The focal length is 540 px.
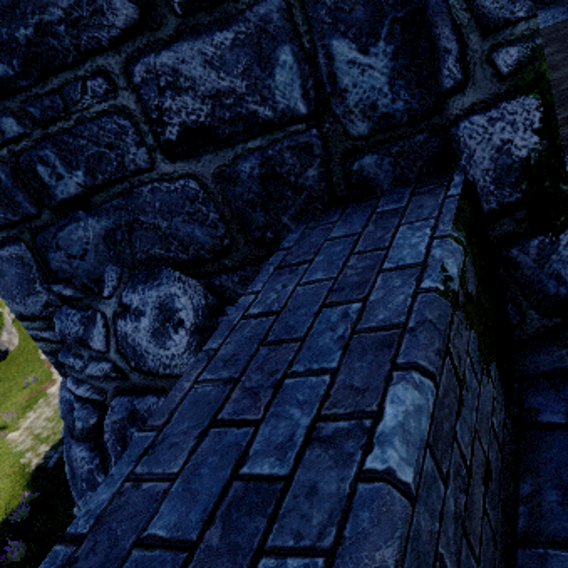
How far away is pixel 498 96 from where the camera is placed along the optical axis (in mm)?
2281

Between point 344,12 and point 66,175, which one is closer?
point 344,12

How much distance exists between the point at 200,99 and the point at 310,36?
0.64 metres

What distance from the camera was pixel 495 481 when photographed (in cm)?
202

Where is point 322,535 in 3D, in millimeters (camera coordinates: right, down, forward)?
(93, 554, 1236)

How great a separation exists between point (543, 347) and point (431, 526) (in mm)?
1712

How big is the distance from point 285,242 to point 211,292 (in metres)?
0.74

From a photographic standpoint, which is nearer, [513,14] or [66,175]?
[513,14]

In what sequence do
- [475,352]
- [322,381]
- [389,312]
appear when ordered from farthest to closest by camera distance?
[475,352] > [389,312] > [322,381]

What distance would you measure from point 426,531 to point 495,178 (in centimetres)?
174

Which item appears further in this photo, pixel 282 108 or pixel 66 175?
pixel 66 175

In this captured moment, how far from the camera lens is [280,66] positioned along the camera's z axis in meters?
2.56

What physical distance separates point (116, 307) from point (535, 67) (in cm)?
256

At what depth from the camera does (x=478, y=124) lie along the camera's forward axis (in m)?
2.36

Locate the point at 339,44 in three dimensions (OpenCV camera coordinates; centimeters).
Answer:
(27, -115, 246)

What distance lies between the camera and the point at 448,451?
157 cm

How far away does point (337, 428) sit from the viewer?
149 cm

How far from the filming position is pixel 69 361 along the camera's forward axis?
3545mm

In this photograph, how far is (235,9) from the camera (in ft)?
8.05

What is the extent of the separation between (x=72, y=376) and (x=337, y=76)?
2.50 metres

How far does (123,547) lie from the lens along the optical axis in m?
1.48

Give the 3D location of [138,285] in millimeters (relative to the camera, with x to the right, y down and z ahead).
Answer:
(-829, -5, 3244)

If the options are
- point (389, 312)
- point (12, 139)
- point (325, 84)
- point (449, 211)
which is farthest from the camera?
point (12, 139)
